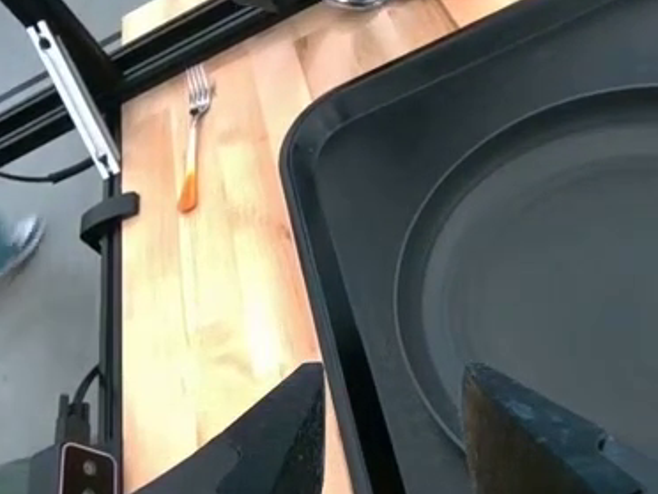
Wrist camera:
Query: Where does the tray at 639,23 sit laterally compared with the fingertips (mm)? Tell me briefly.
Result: Just about 200 millimeters to the right.
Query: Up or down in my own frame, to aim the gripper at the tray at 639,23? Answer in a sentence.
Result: Move up.
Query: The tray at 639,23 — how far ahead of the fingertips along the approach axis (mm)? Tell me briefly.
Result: Approximately 357 millimeters.
